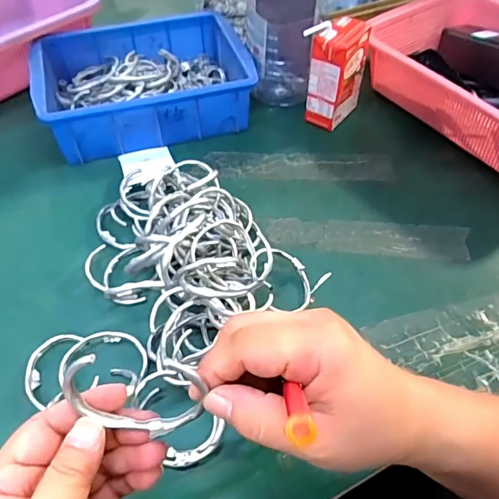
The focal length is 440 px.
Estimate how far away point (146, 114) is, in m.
0.509
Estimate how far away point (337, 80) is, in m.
0.503
